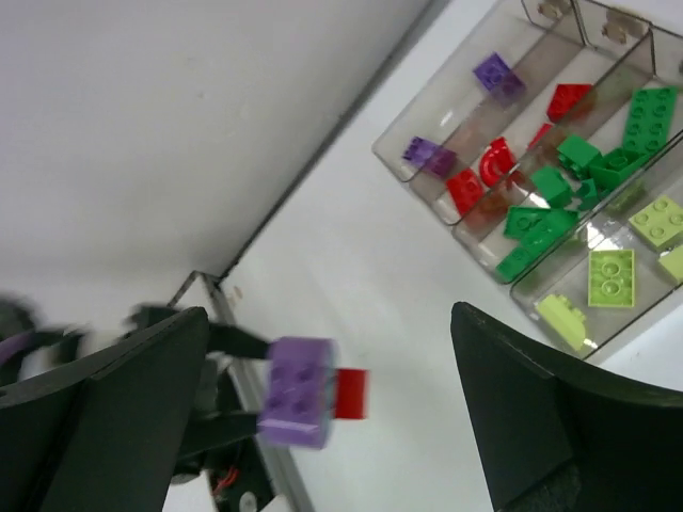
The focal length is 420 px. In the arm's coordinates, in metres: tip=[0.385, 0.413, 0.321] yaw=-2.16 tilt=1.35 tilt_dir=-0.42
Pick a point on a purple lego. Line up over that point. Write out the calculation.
Purple lego: pixel (295, 416)
Spot straight below the gripper: (542, 388)
Offset right in the image ≈ -0.078 m
Offset up in the image ≈ -0.028 m
Image right, in the arm's axes = (cos(yaw), sin(yaw)) = (cos(-2.16), sin(-2.16)) = (-0.556, -0.831)
Image up, in the arm's axes = (-sin(yaw), cos(yaw)) = (0.831, -0.556)
Move = offset right · image right + offset up · image up = -0.078 · (-0.556, -0.831) + (-0.028) · (0.831, -0.556) = (0.020, 0.080) m
Goal = tip + move = (0.385, 0.413) + (0.020, 0.080) = (0.405, 0.493) m
Length of the move = √(0.020² + 0.080²) = 0.082 m
Lined up before the move (within 0.02 m)? 0.082 ≥ 0.02, so no
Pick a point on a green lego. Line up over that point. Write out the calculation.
Green lego: pixel (610, 267)
Spot straight below the gripper: (542, 388)
Offset right in the image ≈ 0.075 m
Offset up in the image ≈ 0.087 m
Image right, in the arm's axes = (cos(yaw), sin(yaw)) = (cos(-2.16), sin(-2.16)) = (-0.556, -0.831)
Image up, in the arm's axes = (-sin(yaw), cos(yaw)) = (0.831, -0.556)
Move = offset right · image right + offset up · image up = 0.075 · (-0.556, -0.831) + 0.087 · (0.831, -0.556) = (0.031, -0.111) m
Goal = tip + move = (0.385, 0.413) + (0.031, -0.111) = (0.416, 0.302) m
Length of the move = √(0.031² + (-0.111)²) = 0.115 m
Lined up before the move (within 0.02 m)? 0.115 ≥ 0.02, so no
